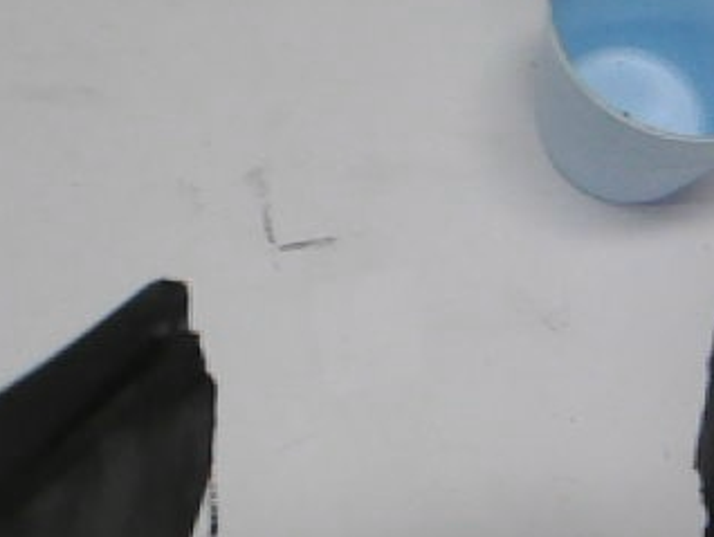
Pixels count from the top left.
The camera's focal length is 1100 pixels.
In this photo, does the surface at (600, 290) lie less than 80 centimetres from the point the shot was taken from?
yes
Give me the direct distance from the surface at (353, 156) to the surface at (290, 23).
That's roughly 5.1 centimetres.
Now determine: the surface at (167, 432) or the surface at (290, 23), which is farther from the camera?
The more distant is the surface at (290, 23).
What distance is the surface at (349, 19) from the camera at?
The camera is 36.2 centimetres from the surface at (349, 19).
Range to the surface at (97, 82)?
Roughly 35.6 centimetres.
Can you measure the surface at (167, 432) to the surface at (97, 82)?
~26.9 centimetres
Check: the surface at (75, 237) nearer than 90 centimetres to camera?
yes
Estimate depth: the surface at (353, 156).
Approximately 34.9 centimetres.
